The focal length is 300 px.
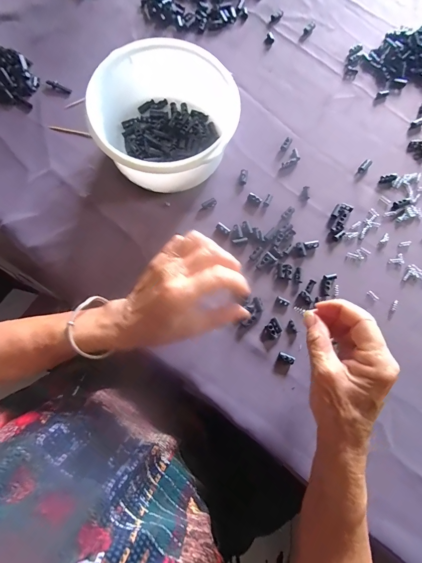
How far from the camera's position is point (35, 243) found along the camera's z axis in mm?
363

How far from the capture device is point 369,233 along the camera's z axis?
376 millimetres

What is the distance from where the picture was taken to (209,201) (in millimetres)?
376

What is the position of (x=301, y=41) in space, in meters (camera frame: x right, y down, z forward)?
(0.132, -0.348, 0.430)

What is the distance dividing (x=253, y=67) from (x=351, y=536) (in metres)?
0.54

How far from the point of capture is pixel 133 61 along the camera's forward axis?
350 mm

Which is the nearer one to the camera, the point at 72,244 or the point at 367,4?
the point at 72,244

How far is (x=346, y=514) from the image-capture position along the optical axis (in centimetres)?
23.7

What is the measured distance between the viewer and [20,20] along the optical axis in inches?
16.67

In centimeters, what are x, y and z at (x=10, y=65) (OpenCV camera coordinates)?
(-26.5, -28.5, 39.1)

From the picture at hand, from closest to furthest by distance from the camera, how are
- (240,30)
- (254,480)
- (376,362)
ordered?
(376,362)
(240,30)
(254,480)

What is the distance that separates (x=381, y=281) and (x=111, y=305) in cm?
31.6

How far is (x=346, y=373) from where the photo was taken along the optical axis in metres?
0.24

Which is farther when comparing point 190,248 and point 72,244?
point 72,244

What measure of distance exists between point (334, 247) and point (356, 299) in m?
0.07

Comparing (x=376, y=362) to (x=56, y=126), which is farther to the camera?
(x=56, y=126)

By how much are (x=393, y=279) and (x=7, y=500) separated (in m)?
0.42

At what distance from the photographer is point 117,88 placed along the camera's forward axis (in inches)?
14.36

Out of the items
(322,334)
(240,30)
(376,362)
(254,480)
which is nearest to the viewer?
(376,362)

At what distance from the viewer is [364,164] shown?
0.39 metres

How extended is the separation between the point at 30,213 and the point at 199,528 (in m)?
0.38

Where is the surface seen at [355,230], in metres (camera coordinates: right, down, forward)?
(0.183, -0.064, 0.375)

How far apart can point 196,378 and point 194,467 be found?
37.6cm
